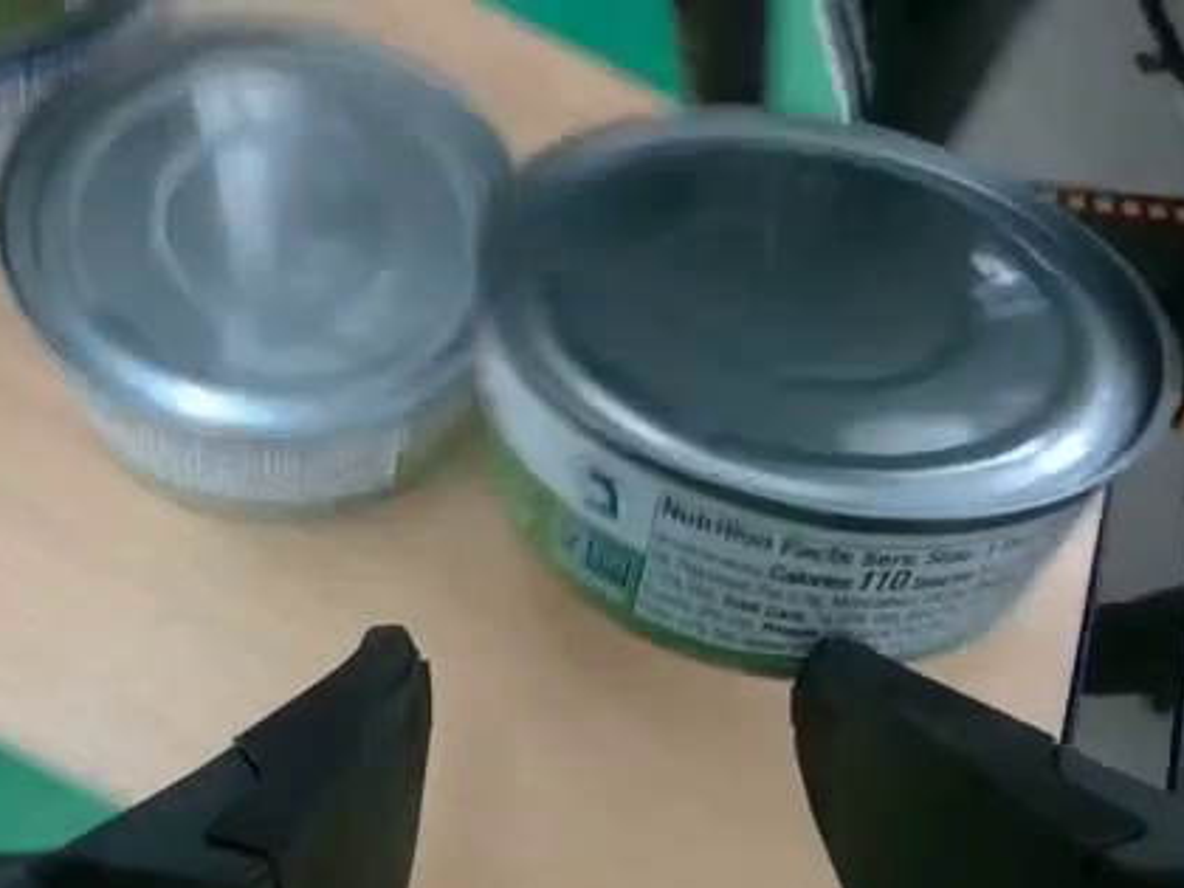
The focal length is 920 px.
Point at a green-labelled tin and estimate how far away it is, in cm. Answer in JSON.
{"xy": [830, 367], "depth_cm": 10.1}
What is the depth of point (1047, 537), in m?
0.098
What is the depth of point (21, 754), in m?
0.135
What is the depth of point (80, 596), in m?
0.145
